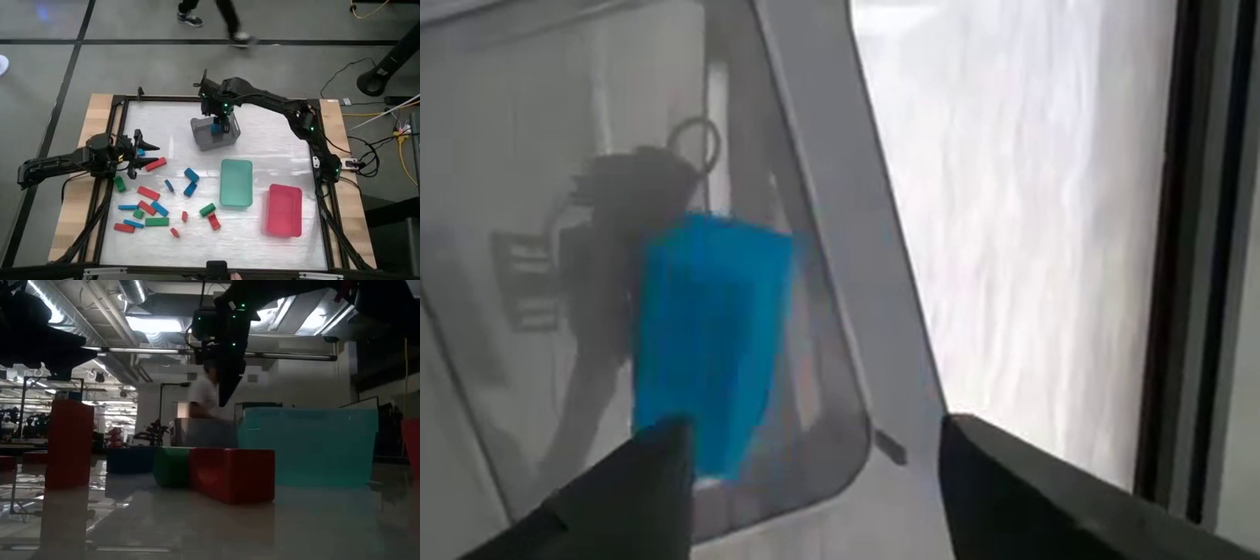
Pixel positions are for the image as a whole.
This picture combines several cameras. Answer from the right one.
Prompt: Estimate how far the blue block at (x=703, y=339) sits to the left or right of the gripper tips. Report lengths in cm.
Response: left by 2.0 centimeters

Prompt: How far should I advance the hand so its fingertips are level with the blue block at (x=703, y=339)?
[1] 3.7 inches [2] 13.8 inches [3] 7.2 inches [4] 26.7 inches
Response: [1]

